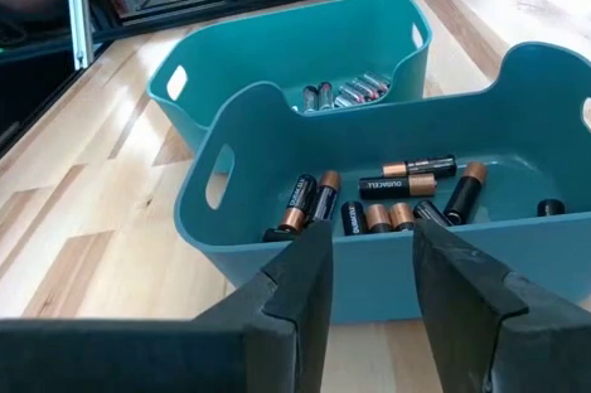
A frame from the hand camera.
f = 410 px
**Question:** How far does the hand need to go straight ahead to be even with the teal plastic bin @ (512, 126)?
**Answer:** 164 millimetres.

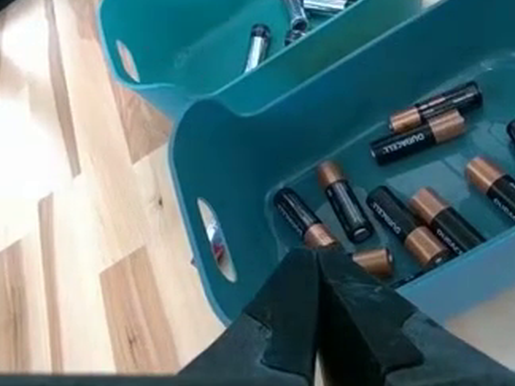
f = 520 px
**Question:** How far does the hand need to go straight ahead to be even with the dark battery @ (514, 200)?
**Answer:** 118 millimetres.

